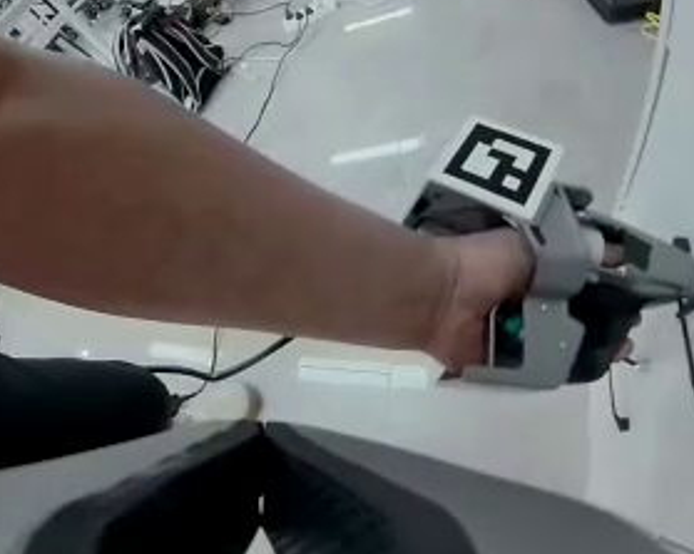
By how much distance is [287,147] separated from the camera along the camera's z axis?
0.991 metres

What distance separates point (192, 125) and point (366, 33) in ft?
3.912

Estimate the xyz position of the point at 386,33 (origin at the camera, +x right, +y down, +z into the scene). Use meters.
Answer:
(0.152, -0.746, 1.044)

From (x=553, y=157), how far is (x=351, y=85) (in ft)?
3.034

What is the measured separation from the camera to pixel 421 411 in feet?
2.039

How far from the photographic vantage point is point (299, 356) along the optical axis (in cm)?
72.9

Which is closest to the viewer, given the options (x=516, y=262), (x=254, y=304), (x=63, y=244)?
(x=63, y=244)

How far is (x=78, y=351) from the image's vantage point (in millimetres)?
993

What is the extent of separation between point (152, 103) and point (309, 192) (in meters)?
0.083

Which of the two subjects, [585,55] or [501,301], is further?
[585,55]

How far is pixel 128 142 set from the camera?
4.72 inches

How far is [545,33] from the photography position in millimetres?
829

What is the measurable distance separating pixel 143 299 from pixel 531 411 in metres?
0.594

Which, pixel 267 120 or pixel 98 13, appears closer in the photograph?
pixel 267 120

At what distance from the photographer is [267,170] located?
6.44 inches

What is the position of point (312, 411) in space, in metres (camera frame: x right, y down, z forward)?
(-0.058, 0.245, 0.677)

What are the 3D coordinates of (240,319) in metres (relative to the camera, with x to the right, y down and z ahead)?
(-0.050, 0.021, 0.175)

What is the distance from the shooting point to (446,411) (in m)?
0.609

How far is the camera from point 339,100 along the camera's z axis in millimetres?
994

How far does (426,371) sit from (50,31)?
232.2 cm

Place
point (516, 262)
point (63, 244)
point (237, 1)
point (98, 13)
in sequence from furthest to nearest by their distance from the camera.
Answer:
point (98, 13) > point (237, 1) > point (516, 262) > point (63, 244)

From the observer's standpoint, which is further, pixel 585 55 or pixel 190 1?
pixel 190 1

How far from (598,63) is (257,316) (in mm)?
985
